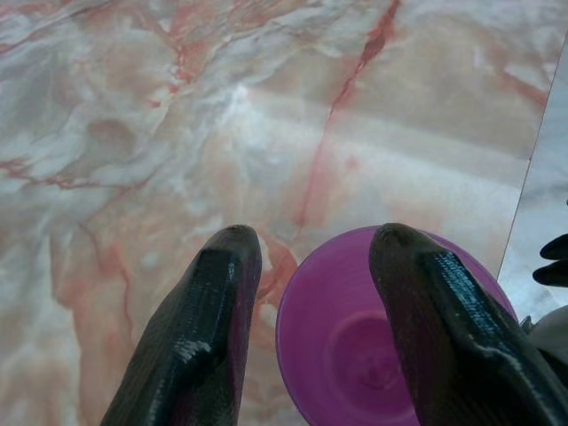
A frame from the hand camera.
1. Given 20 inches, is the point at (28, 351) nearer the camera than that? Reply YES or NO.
YES
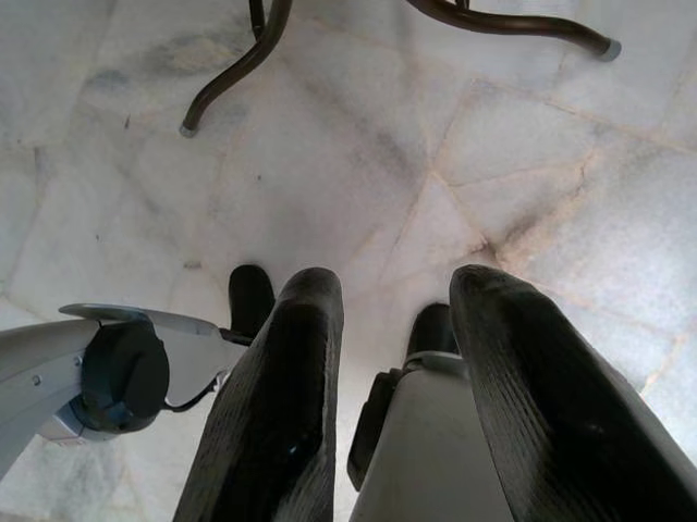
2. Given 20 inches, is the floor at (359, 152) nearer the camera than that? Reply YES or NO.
NO
